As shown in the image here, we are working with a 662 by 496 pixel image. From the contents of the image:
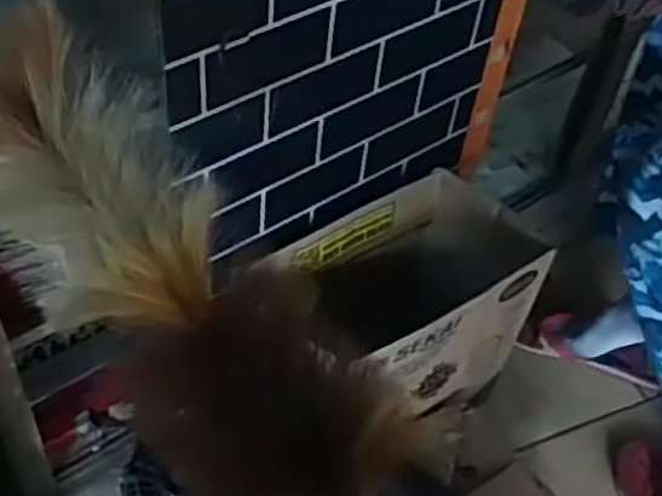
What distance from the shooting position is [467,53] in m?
1.085

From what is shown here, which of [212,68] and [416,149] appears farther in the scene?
[416,149]

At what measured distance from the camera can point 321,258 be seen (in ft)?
3.518

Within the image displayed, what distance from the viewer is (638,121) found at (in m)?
1.294

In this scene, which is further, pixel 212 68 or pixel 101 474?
pixel 101 474

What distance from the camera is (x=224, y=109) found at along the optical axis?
2.731ft

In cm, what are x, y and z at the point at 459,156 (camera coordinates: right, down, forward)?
(18.2, -13.0, 123.2)

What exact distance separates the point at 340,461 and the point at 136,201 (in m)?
0.181

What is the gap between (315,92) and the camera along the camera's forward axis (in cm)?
91.8

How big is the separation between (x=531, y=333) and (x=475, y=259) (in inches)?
11.50

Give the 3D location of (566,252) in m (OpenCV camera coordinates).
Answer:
(0.444, 0.009, 1.634)

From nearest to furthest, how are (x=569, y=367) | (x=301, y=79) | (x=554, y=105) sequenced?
(x=301, y=79) → (x=569, y=367) → (x=554, y=105)

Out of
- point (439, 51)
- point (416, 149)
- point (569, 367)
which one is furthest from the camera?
point (569, 367)

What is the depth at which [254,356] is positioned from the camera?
1.566 ft

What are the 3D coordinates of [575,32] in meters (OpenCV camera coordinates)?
(0.426, -0.377, 1.528)

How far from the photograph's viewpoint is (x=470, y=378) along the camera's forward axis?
3.679ft

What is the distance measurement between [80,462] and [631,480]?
2.497 ft

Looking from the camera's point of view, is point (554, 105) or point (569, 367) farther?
point (554, 105)

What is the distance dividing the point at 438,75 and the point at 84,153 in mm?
707

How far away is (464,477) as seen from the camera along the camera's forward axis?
105.9 centimetres

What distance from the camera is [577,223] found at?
155.8 cm

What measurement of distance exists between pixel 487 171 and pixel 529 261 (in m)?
0.618

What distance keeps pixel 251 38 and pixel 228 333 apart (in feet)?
1.298
